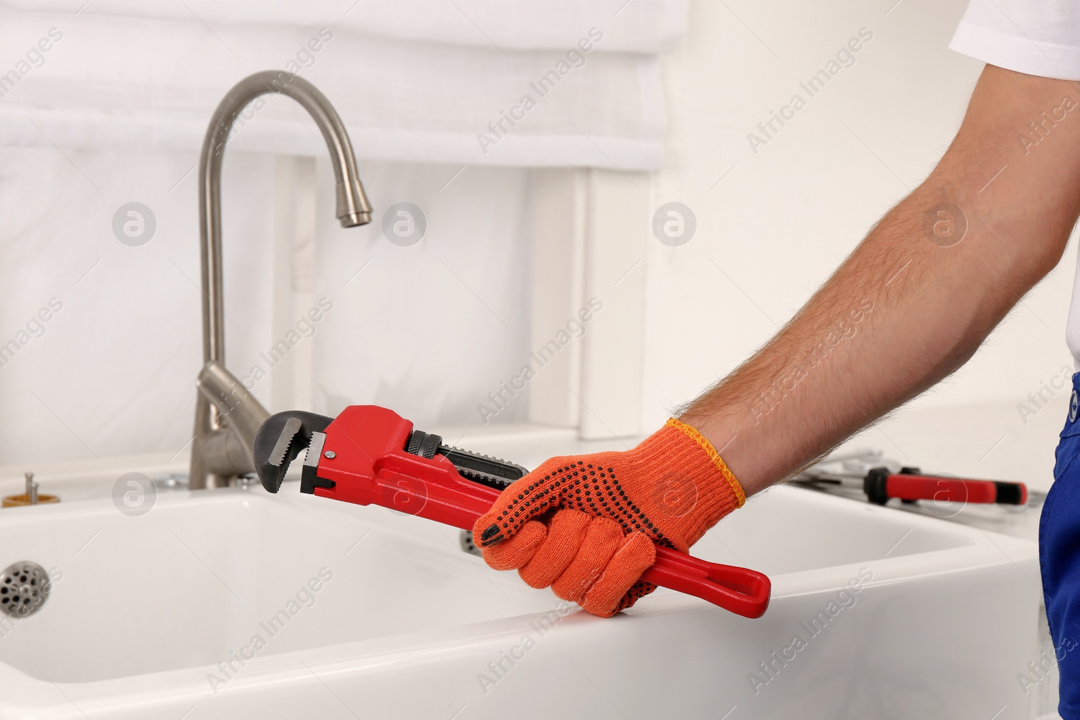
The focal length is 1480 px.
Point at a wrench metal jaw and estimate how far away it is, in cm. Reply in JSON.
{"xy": [286, 445], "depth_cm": 97.8}
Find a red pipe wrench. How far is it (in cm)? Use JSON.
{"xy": [448, 487], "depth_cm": 95.1}
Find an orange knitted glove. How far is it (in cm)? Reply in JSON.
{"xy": [609, 517], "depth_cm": 92.0}
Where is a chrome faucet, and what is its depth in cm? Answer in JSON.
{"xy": [214, 381], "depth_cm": 125.9}
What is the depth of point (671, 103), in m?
1.613
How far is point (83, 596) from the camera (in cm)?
116.5
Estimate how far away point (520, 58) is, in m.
1.486
